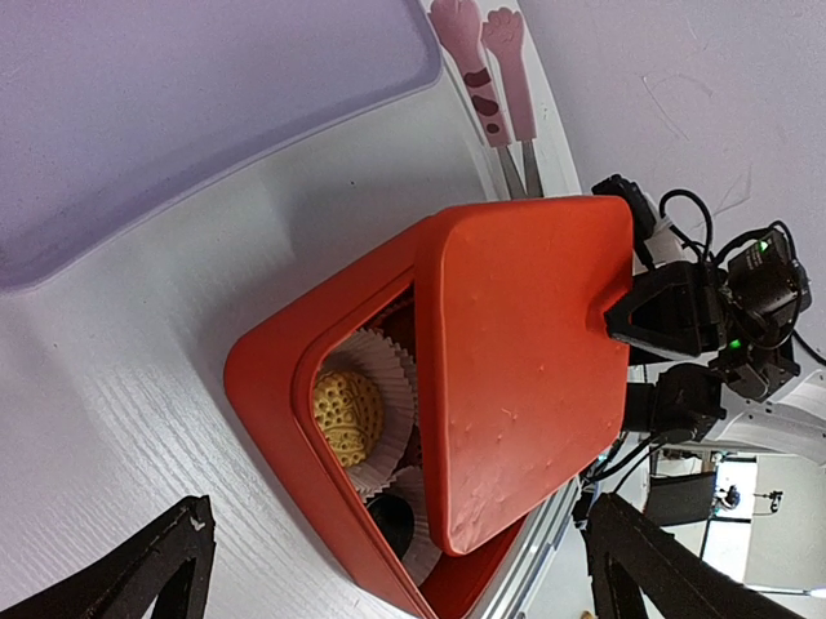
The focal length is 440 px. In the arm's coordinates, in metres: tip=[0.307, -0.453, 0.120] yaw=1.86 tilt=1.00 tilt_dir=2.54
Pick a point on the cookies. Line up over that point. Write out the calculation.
Cookies: pixel (346, 417)
Going straight down, the gripper lands at: (198, 449)
Offset right in the image ≈ 0.068 m
Offset up in the image ≈ 0.011 m
Image right, in the arm's axes = (cos(yaw), sin(yaw)) = (cos(1.86), sin(1.86)) = (-0.285, 0.958)
Image up, in the arm's axes = (-sin(yaw), cos(yaw)) = (-0.958, -0.285)
Move = offset right * image right + offset up * image up = 0.068 * (-0.285, 0.958) + 0.011 * (-0.958, -0.285) = (-0.030, 0.062) m
Goal = tip + move = (0.307, -0.453) + (-0.030, 0.062) = (0.277, -0.391) m
Distance to move = sqrt((-0.030)^2 + 0.062^2) = 0.069 m
Lined up to begin with (within 0.02 m)? 0.069 >= 0.02, so no
